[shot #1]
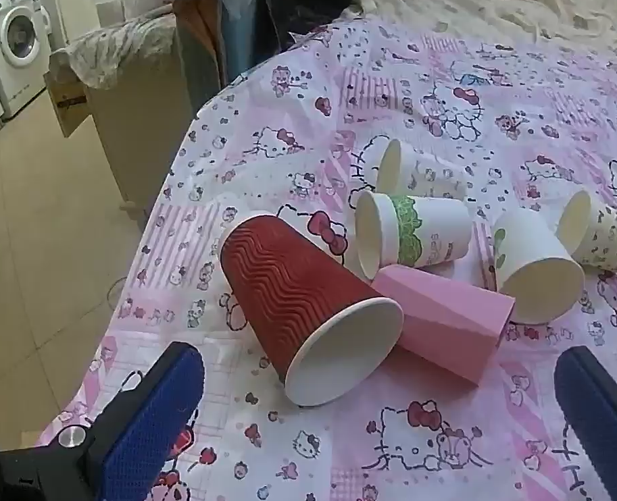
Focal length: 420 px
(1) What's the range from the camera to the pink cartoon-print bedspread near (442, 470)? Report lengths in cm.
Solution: 22.6
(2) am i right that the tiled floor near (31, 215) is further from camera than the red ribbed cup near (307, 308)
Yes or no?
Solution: yes
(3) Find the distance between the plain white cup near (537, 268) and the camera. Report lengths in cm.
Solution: 26.7
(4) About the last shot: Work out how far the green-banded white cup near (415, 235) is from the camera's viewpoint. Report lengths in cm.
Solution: 30.8
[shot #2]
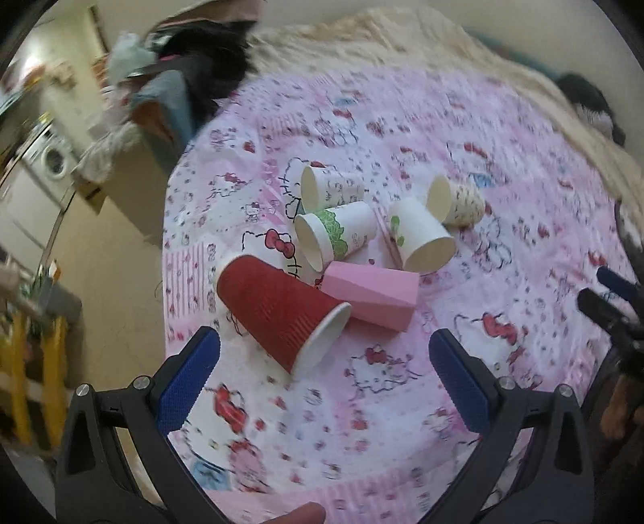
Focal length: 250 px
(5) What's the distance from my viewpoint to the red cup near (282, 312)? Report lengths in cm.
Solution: 20.0
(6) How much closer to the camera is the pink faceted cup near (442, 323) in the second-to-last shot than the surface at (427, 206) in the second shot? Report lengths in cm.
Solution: 9.6
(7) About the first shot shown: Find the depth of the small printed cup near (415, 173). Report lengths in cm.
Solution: 35.5
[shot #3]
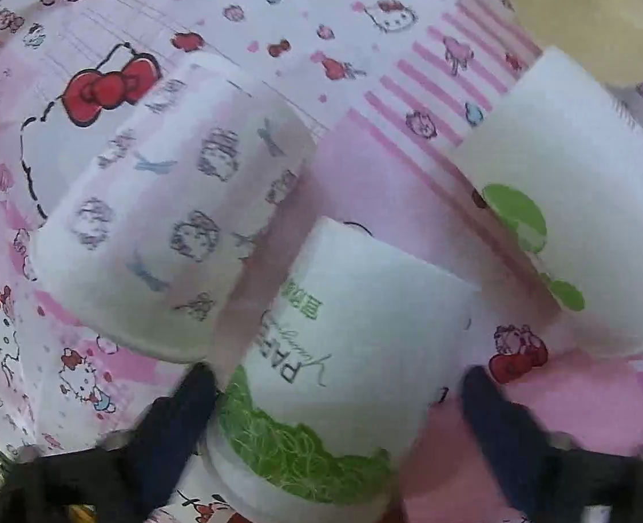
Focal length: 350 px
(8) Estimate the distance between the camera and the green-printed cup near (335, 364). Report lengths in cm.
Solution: 7.8
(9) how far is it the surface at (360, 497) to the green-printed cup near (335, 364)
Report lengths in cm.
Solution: 4.2
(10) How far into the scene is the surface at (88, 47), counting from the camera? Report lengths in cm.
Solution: 12.5
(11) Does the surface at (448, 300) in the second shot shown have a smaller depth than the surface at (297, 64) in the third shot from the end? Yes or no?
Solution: yes
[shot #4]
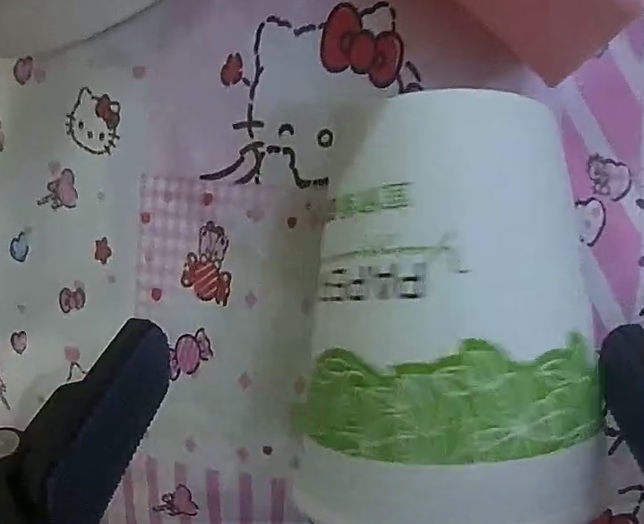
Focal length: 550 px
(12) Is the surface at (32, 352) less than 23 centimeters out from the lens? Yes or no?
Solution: yes
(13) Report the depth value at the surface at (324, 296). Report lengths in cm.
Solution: 11.7
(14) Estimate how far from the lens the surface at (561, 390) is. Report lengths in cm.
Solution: 9.5
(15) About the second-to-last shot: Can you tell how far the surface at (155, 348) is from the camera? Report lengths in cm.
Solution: 8.0
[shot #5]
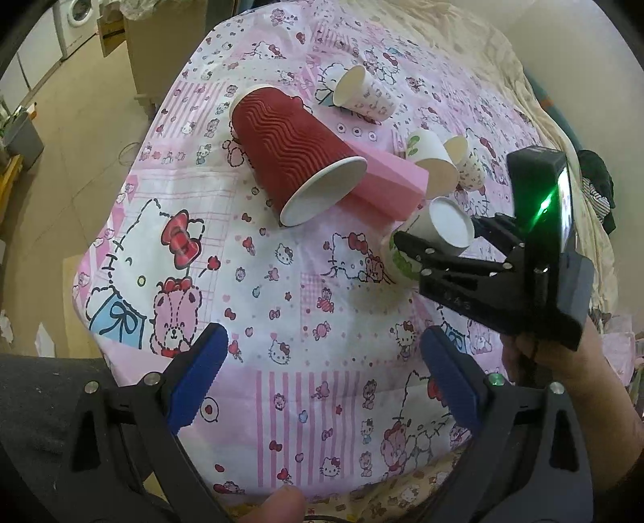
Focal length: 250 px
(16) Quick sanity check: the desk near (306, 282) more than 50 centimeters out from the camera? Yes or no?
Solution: no
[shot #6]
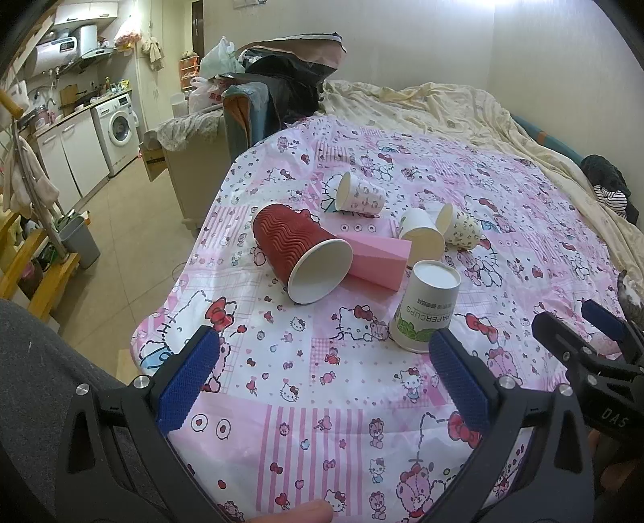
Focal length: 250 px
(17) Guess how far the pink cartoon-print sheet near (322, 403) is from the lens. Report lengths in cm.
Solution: 19.4
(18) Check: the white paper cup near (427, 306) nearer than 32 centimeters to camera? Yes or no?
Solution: yes
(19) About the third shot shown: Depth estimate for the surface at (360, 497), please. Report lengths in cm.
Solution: 8.1
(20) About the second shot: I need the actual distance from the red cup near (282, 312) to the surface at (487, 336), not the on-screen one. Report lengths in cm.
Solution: 24.4
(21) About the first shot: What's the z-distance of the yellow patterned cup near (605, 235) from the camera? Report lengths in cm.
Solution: 29.7
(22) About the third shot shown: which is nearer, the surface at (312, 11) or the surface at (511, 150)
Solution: surface at (511, 150)
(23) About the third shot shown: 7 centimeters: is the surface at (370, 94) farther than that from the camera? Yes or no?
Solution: yes
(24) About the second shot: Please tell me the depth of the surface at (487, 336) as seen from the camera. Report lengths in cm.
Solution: 24.5
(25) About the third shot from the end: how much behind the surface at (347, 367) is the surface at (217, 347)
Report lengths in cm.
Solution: 5.2
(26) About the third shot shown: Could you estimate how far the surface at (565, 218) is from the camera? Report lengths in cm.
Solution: 7.4
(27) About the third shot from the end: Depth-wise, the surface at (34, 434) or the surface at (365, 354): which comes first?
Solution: surface at (34, 434)
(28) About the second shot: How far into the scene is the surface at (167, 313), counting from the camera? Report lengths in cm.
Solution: 29.5
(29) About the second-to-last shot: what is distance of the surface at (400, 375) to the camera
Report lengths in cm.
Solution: 21.1
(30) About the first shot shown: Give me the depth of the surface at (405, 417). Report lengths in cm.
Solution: 26.0
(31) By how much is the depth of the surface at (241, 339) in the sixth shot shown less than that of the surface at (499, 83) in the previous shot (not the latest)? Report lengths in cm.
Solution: 52.9
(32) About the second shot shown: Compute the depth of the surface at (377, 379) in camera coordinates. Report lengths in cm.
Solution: 23.8
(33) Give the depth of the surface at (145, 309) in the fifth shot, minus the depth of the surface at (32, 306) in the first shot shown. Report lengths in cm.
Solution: -85.3
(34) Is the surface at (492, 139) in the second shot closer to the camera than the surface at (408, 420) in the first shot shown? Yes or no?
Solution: no
